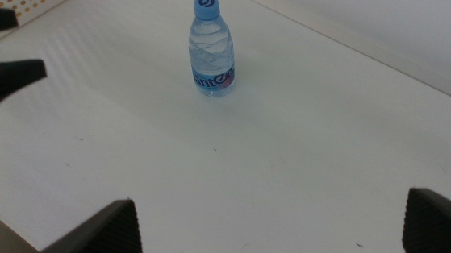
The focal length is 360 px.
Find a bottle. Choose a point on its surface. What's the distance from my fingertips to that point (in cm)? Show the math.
Where the fingertips would meet: at (275, 232), depth ≈ 11.9 cm
Bottle: at (214, 47), depth ≈ 50.8 cm
Ahead = object depth − fingertip depth = 50.8 − 11.9 = 38.9 cm
Right of the fingertips ≈ -6.1 cm
Down from the fingertips ≈ -15.3 cm
Distance = √(ahead² + right² + down²) = √(38.9² + (-6.1)² + (-15.3)²) = 42.2 cm
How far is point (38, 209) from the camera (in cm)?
48.2
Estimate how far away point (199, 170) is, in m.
0.52
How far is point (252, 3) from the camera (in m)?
0.71
